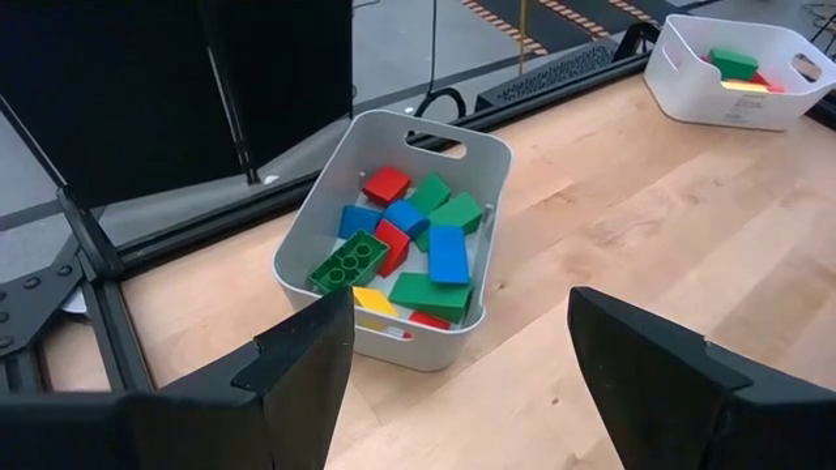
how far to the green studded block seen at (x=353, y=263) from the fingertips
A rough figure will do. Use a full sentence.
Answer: The distance separating the green studded block seen at (x=353, y=263) from the fingertips is 249 mm.
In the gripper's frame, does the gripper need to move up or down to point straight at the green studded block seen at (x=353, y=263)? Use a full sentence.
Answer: In the gripper's frame, pointing straight at the green studded block seen at (x=353, y=263) requires the gripper to move down.
